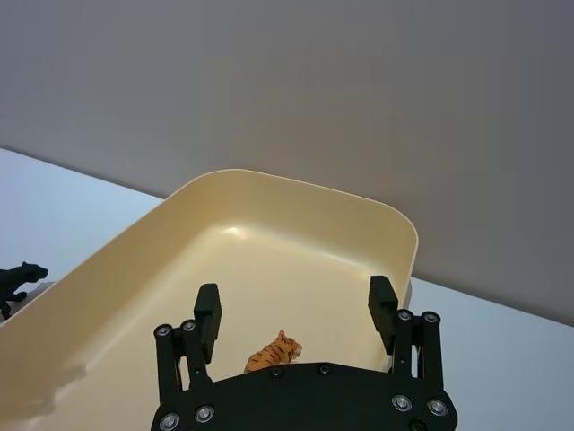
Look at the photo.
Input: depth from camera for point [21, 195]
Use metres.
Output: 0.521 m.
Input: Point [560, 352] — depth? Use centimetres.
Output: 29.8 cm.
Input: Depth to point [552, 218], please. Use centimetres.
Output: 27.0 cm.
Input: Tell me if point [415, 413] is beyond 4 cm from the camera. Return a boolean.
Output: True
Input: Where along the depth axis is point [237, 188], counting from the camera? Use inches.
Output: 15.8 in.
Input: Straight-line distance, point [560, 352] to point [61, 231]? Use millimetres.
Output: 562 mm.
